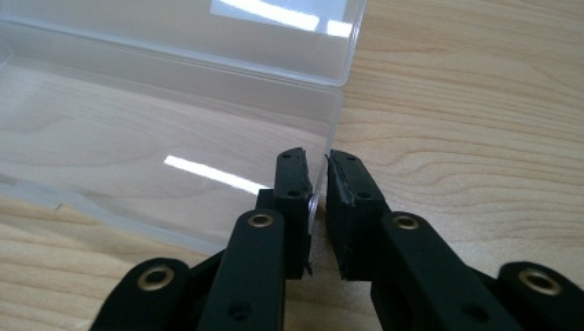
lens-to-pixel (157, 304) distance: 0.051 m
pixel (285, 68) depth: 0.148 m
line length pixel (75, 186) to pixel (544, 208): 0.186 m
